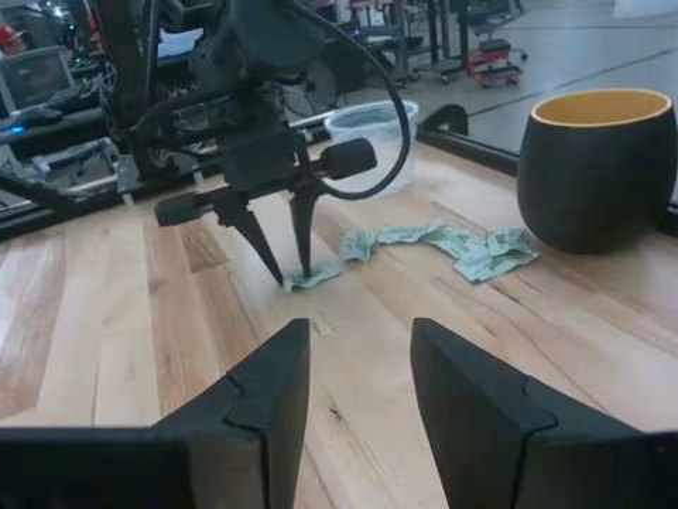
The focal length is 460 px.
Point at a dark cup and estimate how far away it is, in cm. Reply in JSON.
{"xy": [596, 168], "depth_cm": 30.4}
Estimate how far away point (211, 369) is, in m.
0.325
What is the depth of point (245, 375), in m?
0.075
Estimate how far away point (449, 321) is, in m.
0.322
